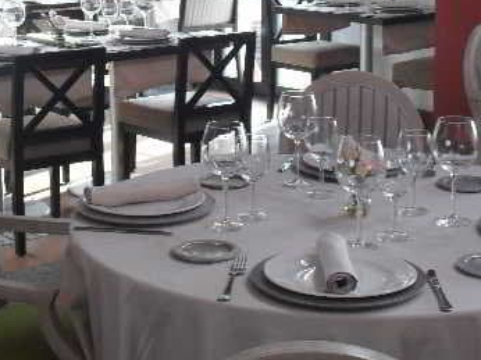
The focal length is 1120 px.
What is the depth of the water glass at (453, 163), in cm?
246.1
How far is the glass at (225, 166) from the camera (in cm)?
247.2
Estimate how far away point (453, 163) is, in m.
2.413
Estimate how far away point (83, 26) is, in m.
5.843
